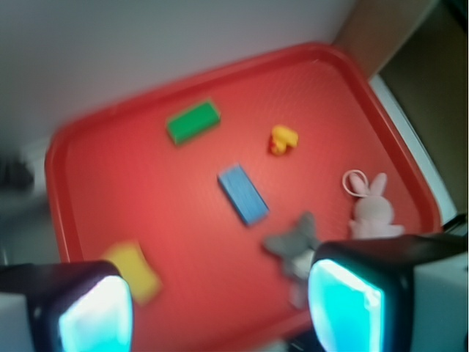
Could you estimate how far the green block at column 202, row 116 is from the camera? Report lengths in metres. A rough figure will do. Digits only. 0.31
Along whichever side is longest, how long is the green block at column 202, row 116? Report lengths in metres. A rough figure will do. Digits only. 0.07
